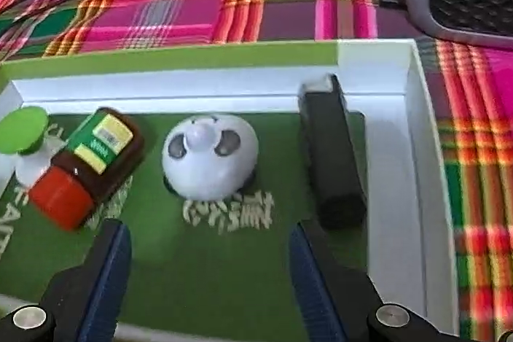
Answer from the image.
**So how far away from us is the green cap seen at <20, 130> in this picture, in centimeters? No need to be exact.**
About 21 cm from the camera.

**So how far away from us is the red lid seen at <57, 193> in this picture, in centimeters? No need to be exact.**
About 18 cm from the camera.

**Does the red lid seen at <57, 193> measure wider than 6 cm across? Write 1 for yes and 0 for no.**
0

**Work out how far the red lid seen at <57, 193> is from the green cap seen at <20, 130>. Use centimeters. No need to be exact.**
Estimated: 5 cm.

